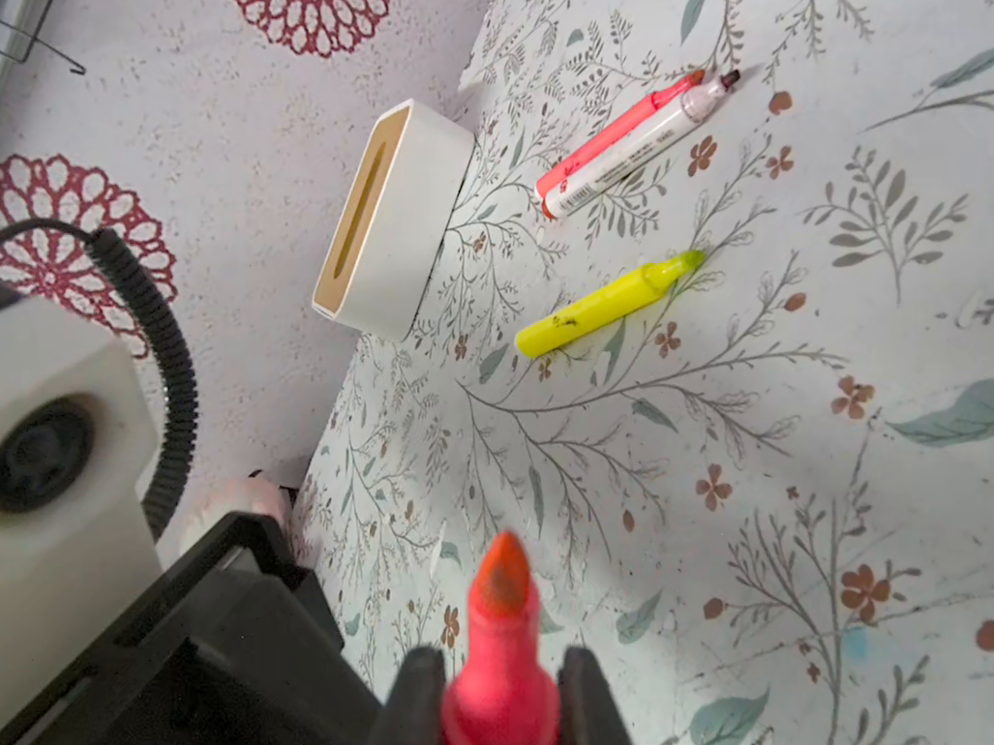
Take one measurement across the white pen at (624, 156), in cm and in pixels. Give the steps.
Physical size: about 12.1 cm
Opposite edges: (548, 212), (740, 73)
Size in pixels = sqrt((740 - 548)^2 + (212 - 73)^2) = 237 px
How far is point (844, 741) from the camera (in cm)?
16.3
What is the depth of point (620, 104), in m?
0.36
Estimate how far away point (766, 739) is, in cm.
18.0
